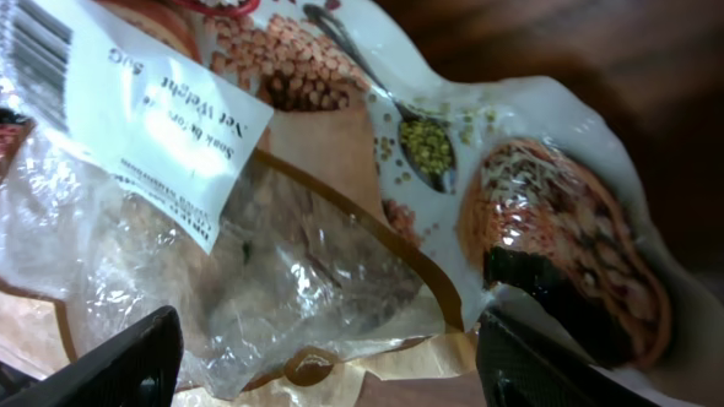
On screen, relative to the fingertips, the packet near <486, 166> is higher.
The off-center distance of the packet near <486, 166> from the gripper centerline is 3 cm to the right.
